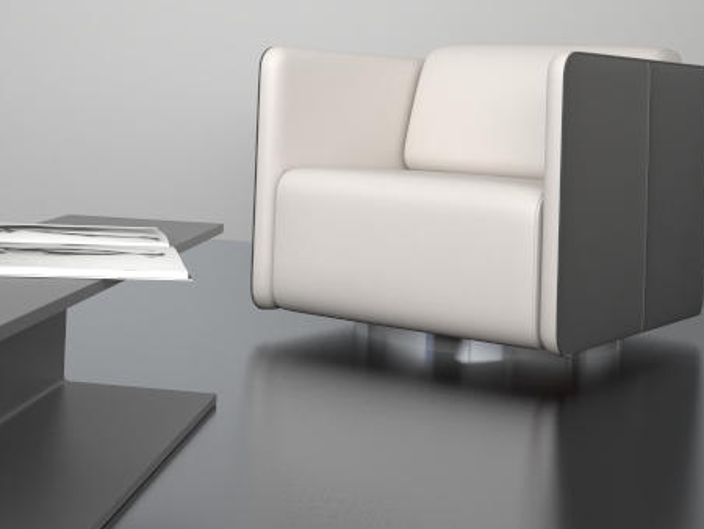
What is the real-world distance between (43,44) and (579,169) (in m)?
2.89

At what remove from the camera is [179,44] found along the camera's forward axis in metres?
5.08

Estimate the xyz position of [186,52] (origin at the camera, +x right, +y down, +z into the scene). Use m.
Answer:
(-0.61, -0.78, 5.08)

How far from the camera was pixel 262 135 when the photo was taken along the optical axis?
3.17 metres

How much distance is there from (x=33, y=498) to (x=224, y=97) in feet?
11.1

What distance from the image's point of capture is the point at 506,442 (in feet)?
7.74

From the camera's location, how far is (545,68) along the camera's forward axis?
3.48 meters

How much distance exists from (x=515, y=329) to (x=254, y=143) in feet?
7.78

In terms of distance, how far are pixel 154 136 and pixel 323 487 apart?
327 centimetres

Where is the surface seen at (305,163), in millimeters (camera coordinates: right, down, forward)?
(-108, -237, 3273)

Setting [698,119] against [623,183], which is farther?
[698,119]

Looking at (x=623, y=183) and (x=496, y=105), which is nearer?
(x=623, y=183)

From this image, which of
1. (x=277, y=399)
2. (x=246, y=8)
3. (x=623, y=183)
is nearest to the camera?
(x=277, y=399)

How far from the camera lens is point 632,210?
310 centimetres

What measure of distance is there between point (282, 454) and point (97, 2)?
3289 mm

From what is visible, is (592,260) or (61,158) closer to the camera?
(592,260)

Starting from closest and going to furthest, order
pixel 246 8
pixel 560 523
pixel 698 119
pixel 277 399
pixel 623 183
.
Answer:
pixel 560 523 → pixel 277 399 → pixel 623 183 → pixel 698 119 → pixel 246 8

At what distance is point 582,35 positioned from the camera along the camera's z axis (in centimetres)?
488

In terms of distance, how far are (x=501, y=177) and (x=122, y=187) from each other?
89.3 inches

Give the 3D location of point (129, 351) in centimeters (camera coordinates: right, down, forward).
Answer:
(-47, 18, 292)

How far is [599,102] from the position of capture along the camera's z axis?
2913 millimetres

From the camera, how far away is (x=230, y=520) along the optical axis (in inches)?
72.8

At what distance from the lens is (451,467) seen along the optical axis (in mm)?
2182
